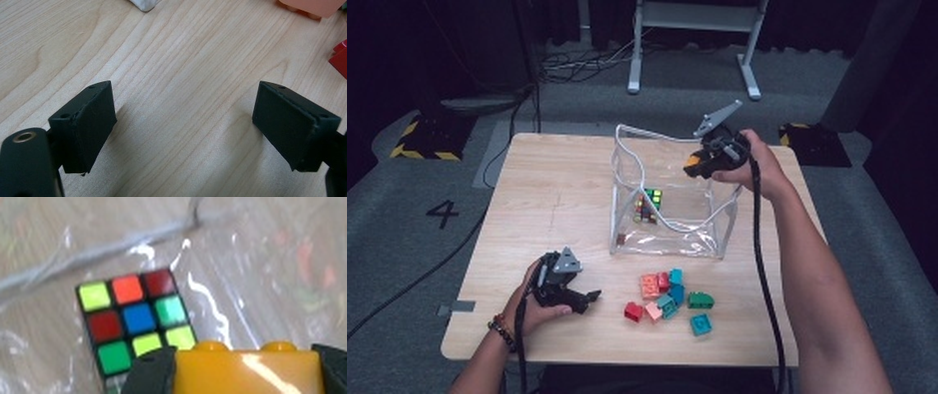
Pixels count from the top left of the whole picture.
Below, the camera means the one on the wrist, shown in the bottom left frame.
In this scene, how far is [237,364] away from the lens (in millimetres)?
95

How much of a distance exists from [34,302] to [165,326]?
105mm

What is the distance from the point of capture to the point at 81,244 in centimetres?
31.9

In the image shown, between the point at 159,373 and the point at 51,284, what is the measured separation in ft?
0.753

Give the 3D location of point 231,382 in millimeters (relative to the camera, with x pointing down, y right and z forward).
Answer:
(19, 13, 92)

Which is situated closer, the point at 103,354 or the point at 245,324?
the point at 103,354

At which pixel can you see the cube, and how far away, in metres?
[137,322], 0.237 metres

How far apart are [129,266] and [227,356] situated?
0.738ft

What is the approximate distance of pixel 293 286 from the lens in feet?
1.064

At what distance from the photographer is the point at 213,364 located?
0.314 feet

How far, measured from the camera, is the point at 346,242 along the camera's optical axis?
1.140 ft

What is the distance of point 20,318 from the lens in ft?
0.957

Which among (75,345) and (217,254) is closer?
(75,345)

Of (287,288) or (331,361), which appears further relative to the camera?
(287,288)

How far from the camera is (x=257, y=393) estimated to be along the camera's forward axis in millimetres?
90

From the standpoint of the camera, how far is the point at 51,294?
30.1cm

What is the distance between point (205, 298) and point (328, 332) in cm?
9.3

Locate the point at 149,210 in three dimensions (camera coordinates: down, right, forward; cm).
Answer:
(-6.2, -1.7, 33.8)
